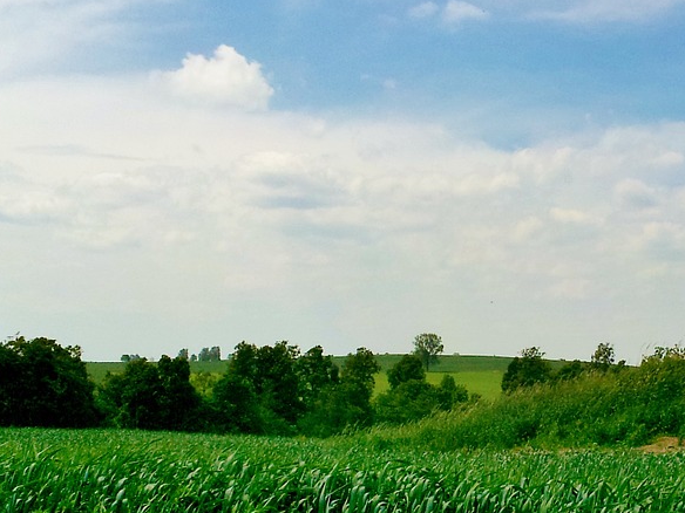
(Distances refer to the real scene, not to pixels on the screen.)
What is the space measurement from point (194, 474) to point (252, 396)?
72.6ft

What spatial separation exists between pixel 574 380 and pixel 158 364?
43.9 feet

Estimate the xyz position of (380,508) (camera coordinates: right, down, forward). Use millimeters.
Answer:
(241, 1551, 6443)

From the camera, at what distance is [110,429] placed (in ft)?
81.6

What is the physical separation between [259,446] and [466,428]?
6743mm

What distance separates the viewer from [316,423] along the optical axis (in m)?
29.5

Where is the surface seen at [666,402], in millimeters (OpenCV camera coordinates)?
(5583, 2529, 17490)

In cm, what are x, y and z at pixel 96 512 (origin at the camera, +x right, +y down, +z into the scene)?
(-156, 165, 704)

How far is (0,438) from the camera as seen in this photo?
14953 millimetres

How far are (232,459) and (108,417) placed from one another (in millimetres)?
21997

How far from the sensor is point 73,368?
96.1 ft

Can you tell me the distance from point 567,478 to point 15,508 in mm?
3830

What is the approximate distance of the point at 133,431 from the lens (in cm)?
2189

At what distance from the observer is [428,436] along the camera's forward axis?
18.5 meters

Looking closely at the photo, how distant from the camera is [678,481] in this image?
699cm

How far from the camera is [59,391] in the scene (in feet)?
94.7

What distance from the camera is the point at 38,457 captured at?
940cm
